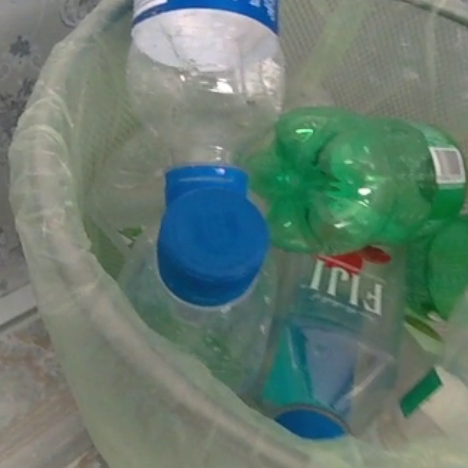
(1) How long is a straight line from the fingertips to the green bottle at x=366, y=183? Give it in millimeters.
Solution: 134 mm in a straight line.
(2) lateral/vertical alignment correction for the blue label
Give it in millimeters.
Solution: You'd go 20 mm to the left and 41 mm up.
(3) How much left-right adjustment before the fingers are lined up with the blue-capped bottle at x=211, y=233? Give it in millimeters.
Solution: Roughly 16 mm to the left.
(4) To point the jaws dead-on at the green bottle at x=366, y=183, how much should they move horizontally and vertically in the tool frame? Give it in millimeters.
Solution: The in-plane displacement from the gripper axis to the green bottle at x=366, y=183 amounts to 39 mm to the right and 24 mm down.
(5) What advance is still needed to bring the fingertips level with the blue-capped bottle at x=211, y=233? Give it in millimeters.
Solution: Around 73 mm forward.
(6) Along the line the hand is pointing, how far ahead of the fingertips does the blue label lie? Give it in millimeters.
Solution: About 135 mm.
